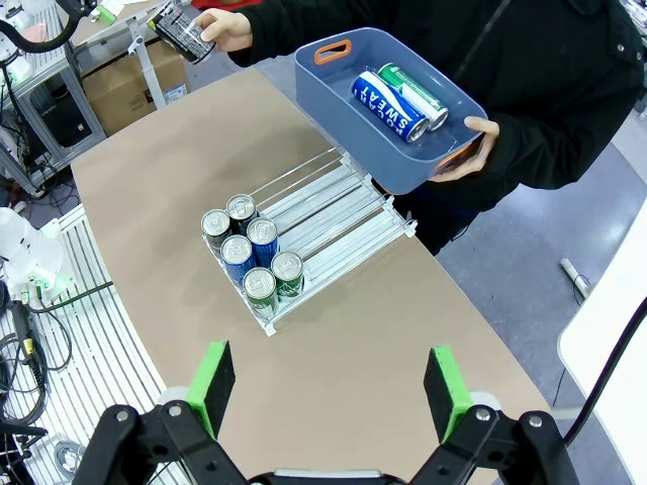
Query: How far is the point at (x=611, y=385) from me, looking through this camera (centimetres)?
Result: approximately 65 cm
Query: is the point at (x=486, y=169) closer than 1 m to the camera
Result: yep
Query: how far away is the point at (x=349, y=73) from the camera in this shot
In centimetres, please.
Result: approximately 60 cm
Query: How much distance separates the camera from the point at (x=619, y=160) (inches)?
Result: approximately 88 in
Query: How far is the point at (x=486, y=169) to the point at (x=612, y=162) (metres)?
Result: approximately 2.75 m
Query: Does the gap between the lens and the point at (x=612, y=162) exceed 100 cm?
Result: yep
